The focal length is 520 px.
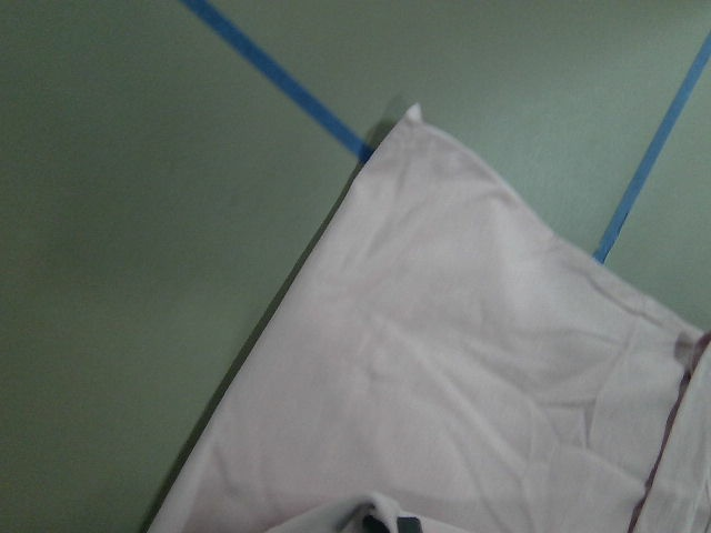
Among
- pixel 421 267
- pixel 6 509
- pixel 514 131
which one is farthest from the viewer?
pixel 514 131

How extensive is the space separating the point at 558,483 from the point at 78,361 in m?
0.27

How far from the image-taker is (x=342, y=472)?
264mm

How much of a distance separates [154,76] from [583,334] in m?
0.28

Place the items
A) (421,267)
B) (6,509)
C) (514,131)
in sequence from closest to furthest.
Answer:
(6,509) → (421,267) → (514,131)

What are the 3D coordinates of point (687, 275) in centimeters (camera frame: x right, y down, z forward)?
(22.8, 0.4, 35.5)

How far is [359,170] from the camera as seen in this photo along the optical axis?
28.4 centimetres

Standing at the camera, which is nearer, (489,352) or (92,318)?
(92,318)

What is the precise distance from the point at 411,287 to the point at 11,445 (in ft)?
0.66

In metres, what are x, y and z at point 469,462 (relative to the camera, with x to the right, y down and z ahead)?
(0.063, 0.107, 0.287)

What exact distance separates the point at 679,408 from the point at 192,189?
0.33 m

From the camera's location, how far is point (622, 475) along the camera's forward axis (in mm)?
318

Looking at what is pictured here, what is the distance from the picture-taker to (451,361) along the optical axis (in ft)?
0.95

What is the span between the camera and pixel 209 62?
0.26m

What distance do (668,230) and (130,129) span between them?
0.34m

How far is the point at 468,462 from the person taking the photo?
0.29m

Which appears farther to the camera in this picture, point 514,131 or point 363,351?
point 514,131

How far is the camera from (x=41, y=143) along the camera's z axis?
0.774ft

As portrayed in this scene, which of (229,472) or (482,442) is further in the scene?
(482,442)

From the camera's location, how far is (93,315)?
0.774 ft

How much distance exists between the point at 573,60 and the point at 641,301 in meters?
0.17

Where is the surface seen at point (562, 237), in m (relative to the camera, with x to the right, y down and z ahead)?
(0.129, -0.020, 0.324)

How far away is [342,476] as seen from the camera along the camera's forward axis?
264 mm
